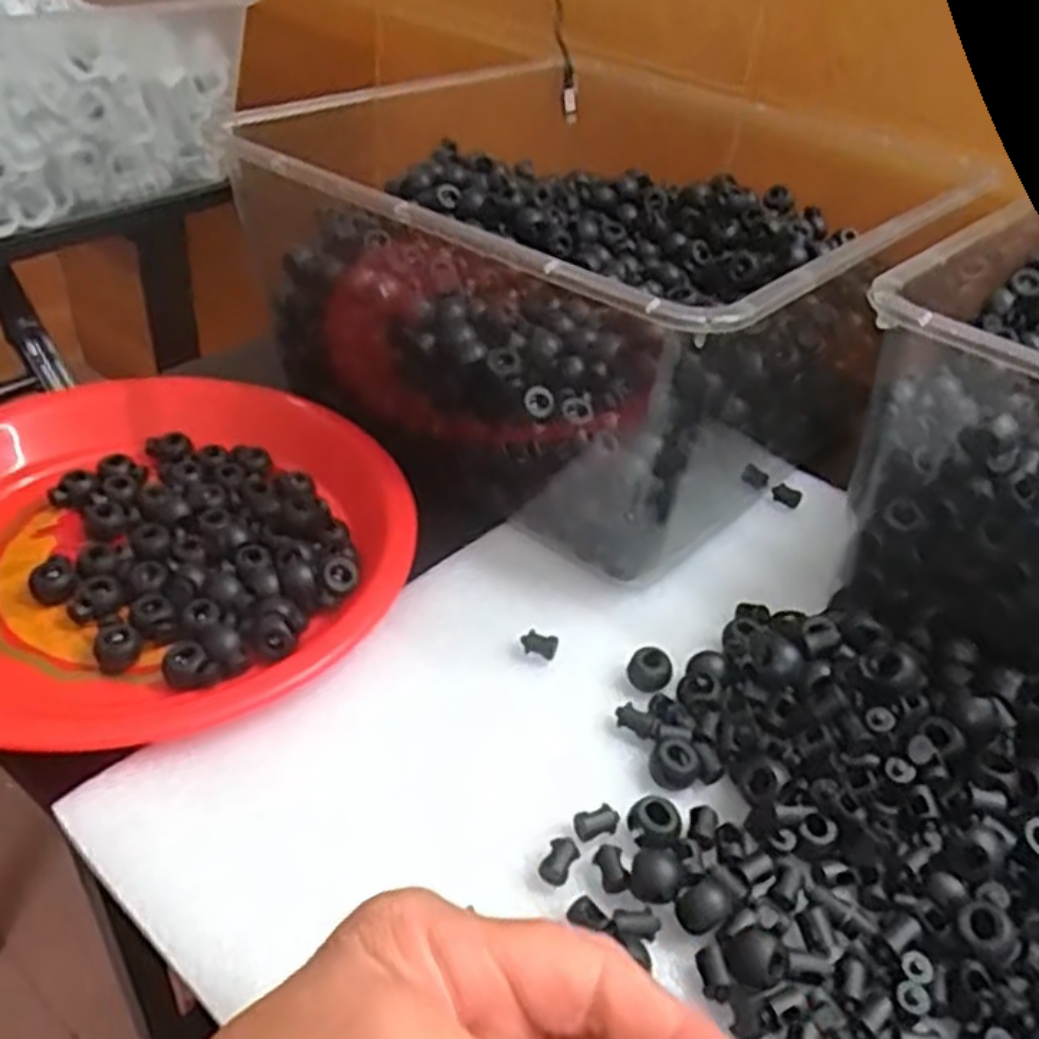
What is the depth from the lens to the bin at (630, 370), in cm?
48.4
